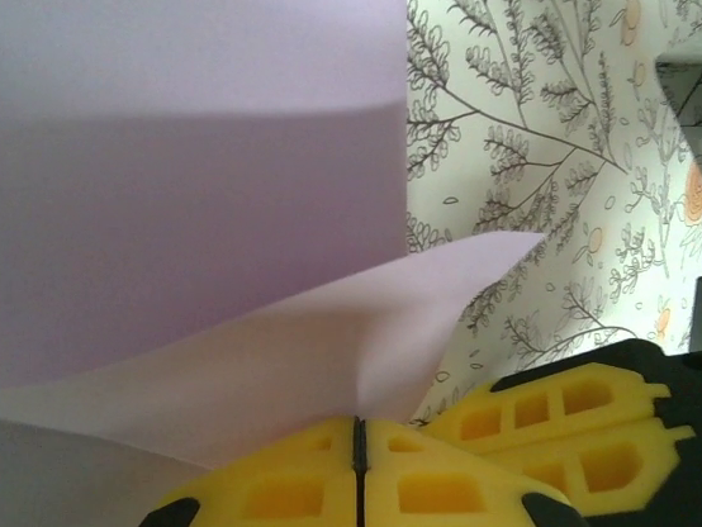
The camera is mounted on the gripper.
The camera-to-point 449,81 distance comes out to 0.104 m.
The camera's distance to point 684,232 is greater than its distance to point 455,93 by 0.111 m.
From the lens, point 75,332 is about 0.069 m away.
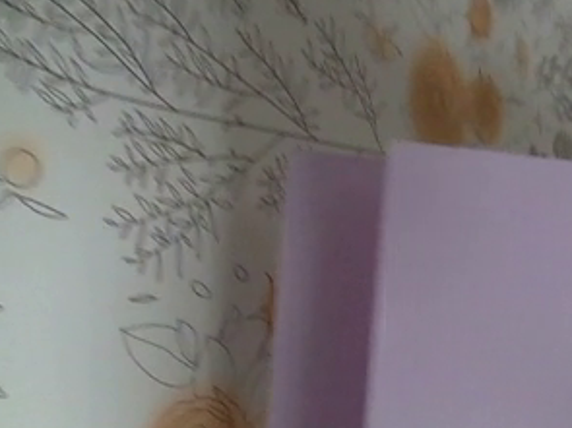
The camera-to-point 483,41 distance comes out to 0.331 m.
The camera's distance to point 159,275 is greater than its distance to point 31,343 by 0.027 m.
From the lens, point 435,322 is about 0.152 m away.
